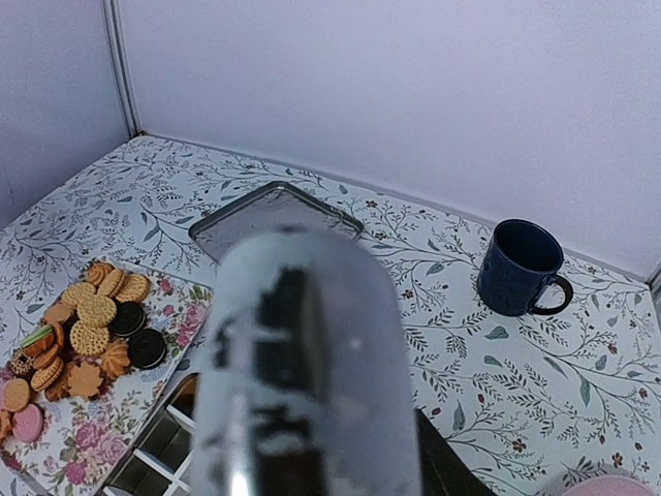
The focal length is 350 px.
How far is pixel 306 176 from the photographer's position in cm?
59.8

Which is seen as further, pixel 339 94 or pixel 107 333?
pixel 339 94

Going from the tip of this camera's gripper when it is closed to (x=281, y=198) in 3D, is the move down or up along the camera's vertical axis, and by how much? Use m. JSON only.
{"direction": "up", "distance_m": 0.125}

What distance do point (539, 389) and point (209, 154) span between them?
0.673m

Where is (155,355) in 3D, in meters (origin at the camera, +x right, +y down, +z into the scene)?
(-0.179, 0.112, 0.316)

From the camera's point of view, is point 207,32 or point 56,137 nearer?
point 207,32

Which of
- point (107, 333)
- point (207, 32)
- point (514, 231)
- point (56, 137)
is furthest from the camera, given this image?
point (56, 137)

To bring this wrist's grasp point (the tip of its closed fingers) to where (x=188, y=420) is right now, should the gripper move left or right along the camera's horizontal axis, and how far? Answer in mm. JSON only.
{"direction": "left", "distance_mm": 114}

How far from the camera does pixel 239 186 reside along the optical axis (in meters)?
0.569

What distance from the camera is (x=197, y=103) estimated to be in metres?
0.654

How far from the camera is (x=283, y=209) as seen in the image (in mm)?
523

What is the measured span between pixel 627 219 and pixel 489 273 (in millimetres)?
295

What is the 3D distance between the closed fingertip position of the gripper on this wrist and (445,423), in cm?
25.1

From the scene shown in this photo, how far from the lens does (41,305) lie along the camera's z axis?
0.363 m

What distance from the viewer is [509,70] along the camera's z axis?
1.279 feet

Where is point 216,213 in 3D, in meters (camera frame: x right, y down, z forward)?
(-0.169, -0.048, 0.496)

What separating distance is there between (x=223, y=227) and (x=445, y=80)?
379 mm

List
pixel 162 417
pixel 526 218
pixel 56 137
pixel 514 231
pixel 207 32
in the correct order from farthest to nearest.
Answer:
pixel 56 137
pixel 207 32
pixel 526 218
pixel 514 231
pixel 162 417

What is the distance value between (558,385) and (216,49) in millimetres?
735

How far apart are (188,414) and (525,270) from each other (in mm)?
345

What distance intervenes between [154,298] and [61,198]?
389 mm

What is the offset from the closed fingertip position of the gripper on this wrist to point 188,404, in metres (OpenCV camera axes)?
(-0.121, 0.080, 0.163)

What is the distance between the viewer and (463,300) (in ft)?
1.317

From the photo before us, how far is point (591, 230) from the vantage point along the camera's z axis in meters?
0.459

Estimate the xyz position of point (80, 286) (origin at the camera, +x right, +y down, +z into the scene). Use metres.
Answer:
(-0.322, 0.052, 0.370)

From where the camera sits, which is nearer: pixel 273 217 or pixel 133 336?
pixel 133 336

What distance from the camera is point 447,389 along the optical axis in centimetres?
31.7
